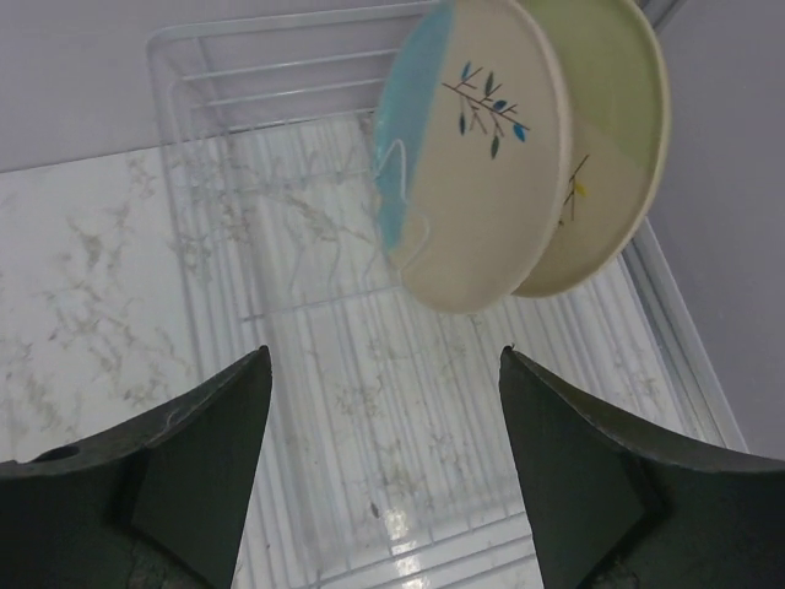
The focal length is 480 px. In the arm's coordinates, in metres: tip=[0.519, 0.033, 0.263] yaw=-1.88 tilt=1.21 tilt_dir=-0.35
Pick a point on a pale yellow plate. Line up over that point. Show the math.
Pale yellow plate: at (604, 39)
Spot straight below the gripper: (351, 426)
Gap right in the image ≈ 0.131 m
Gap up in the image ≈ 0.197 m
Image right, in the arm's axes = (cos(yaw), sin(yaw)) = (cos(-1.88), sin(-1.88)) = (-0.304, -0.953)
Image up, in the arm's axes = (-sin(yaw), cos(yaw)) = (0.953, -0.304)
Move = gap right · image right + gap up · image up = 0.131 · (-0.304, -0.953) + 0.197 · (0.953, -0.304) = (0.148, -0.185) m
New position = tip + move = (0.519, 0.033) + (0.148, -0.185) = (0.667, -0.152) m
Length of the move = √(0.148² + (-0.185)²) = 0.237 m
Lined up already (within 0.02 m)? 0.237 ≥ 0.02, so no
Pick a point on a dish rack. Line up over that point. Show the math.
Dish rack: at (385, 487)
Spot straight below the gripper: (351, 426)
Gap right in the image ≈ 0.027 m
Gap up in the image ≈ -0.045 m
Image right, in the arm's axes = (cos(yaw), sin(yaw)) = (cos(-1.88), sin(-1.88)) = (-0.304, -0.953)
Image up, in the arm's axes = (-sin(yaw), cos(yaw)) = (0.953, -0.304)
Move = gap right · image right + gap up · image up = 0.027 · (-0.304, -0.953) + (-0.045) · (0.953, -0.304) = (-0.051, -0.012) m
New position = tip + move = (0.519, 0.033) + (-0.051, -0.012) = (0.468, 0.021) m
Length of the move = √((-0.051)² + (-0.012)²) = 0.052 m
Lined up already (within 0.02 m)? 0.052 ≥ 0.02, so no
